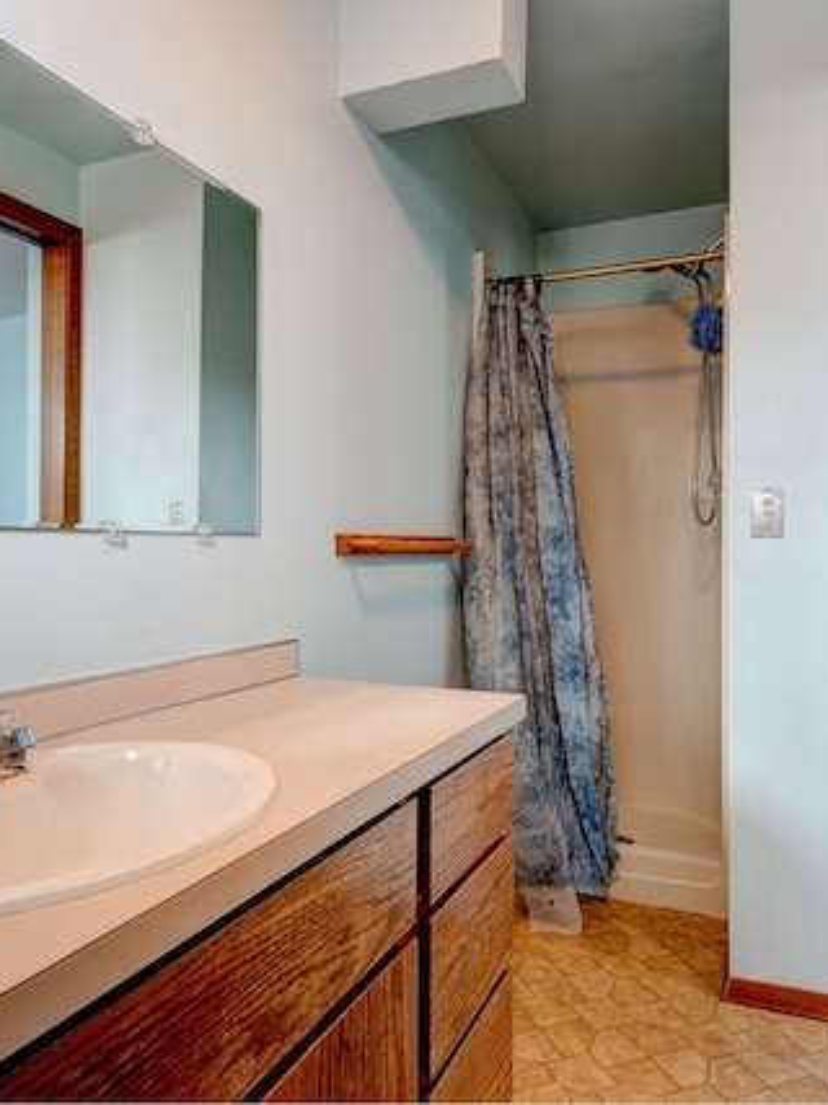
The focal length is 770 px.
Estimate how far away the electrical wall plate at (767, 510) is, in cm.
186.0
